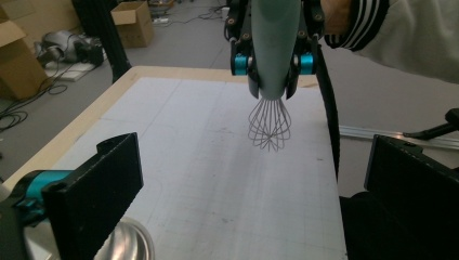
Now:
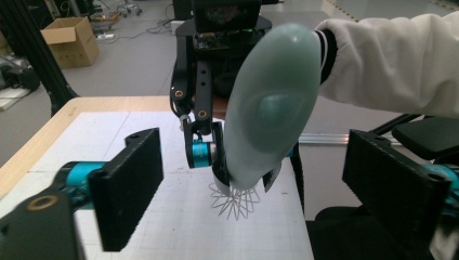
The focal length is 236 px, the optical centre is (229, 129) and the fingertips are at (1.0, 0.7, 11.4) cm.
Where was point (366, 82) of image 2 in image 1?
[416, 44]
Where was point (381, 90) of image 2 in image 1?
[433, 53]
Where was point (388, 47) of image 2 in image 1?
[448, 7]
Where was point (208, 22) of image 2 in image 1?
out of view
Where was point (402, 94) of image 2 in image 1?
[456, 59]
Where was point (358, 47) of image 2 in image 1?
[413, 4]
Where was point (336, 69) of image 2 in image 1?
[384, 27]
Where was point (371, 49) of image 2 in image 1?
[427, 7]
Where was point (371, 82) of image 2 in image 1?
[423, 44]
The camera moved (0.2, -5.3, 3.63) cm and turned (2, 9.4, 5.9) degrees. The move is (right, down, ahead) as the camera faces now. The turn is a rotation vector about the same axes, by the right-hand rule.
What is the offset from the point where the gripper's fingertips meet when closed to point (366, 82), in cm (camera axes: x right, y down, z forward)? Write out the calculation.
Match in image 1: (416, 44)
Lens distortion: small
With the camera's turn undone = (416, 44) rotated by (-2, -9.4, -5.9) degrees = (350, 46)
Disparity in y = 46 - 82 = -36 px
Pixels from centre = 46 - 129 = -83 px
Depth = (focal length × move down - pixels from centre × move ahead) / disparity = (236 × (-5.3) - (-83) × 3.63) / (-36) = (-1250.8 - (-301.29)) / (-36) = -949.51 / (-36) = 26.4 cm
Right of the camera ≈ 15.5 cm
Down from the camera ≈ -5.3 cm
Offset = (right, down, depth) - fingertips = (15.5, -5.3, 26.4) - (1.0, 0.7, 11.4) = (14.5, -6.0, 15.0) cm
Between the fingers? no
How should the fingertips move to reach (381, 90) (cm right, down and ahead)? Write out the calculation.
Match in image 1: (433, 53)
Lens distortion: small
With the camera's turn undone = (433, 53) rotated by (-2, -9.4, -5.9) degrees = (365, 54)
Disparity in y = 54 - 90 = -36 px
Pixels from centre = 54 - 129 = -75 px
Depth = (focal length × move down - pixels from centre × move ahead) / disparity = (236 × (-5.3) - (-75) × 3.63) / (-36) = (-1250.8 - (-272.25)) / (-36) = -978.55 / (-36) = 27.2 cm
Right of the camera ≈ 17.7 cm
Down from the camera ≈ -4.6 cm
Offset = (right, down, depth) - fingertips = (17.7, -4.6, 27.2) - (1.0, 0.7, 11.4) = (16.7, -5.3, 15.8) cm
Between the fingers? no
